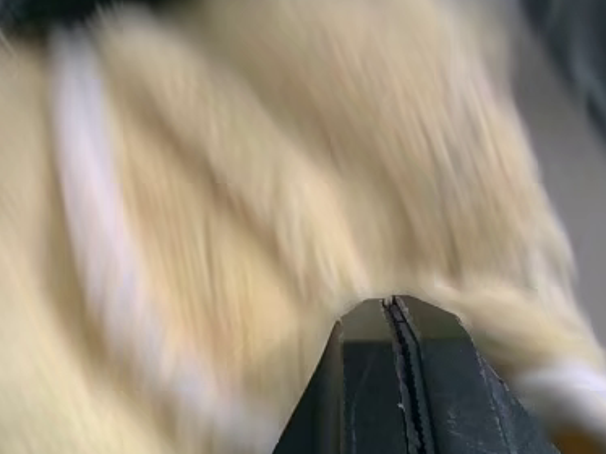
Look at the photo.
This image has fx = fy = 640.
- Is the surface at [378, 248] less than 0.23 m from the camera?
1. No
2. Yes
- 2
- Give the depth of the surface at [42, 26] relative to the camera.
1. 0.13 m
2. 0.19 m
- 1
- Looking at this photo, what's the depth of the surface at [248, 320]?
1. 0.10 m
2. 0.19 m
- 1
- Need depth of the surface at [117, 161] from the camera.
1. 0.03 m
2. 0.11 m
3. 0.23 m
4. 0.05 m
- 2
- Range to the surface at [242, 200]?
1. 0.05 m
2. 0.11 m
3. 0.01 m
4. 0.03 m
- 2
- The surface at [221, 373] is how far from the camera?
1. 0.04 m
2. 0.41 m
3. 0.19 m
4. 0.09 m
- 4
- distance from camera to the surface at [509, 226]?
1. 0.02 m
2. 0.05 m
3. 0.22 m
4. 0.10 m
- 4
